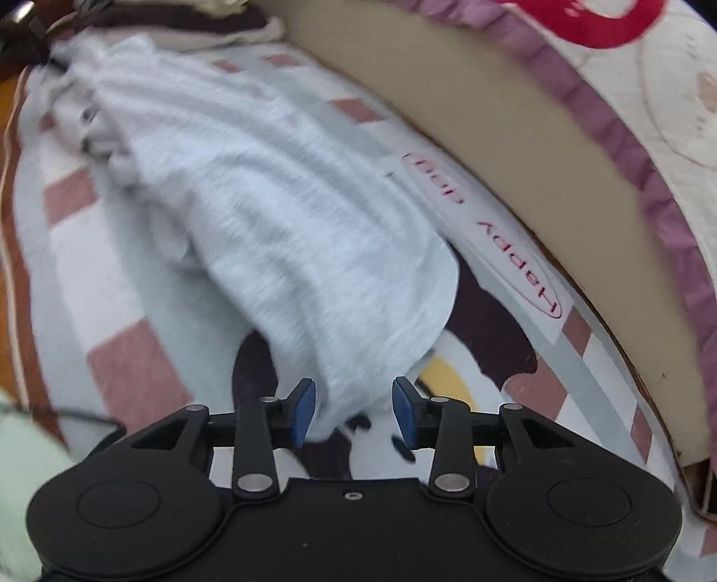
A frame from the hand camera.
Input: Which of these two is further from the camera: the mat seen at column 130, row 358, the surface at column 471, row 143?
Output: the surface at column 471, row 143
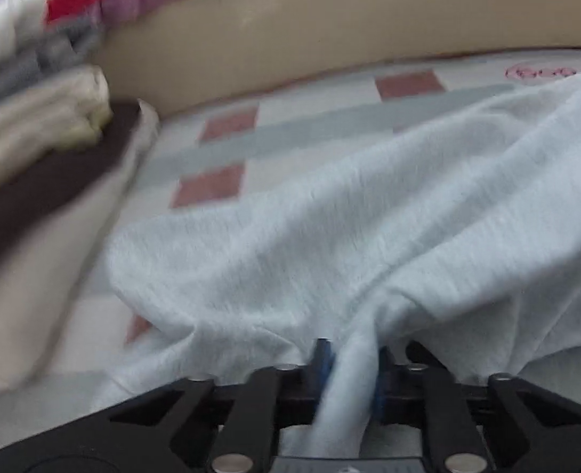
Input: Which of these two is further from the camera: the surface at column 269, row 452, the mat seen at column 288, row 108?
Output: the mat seen at column 288, row 108
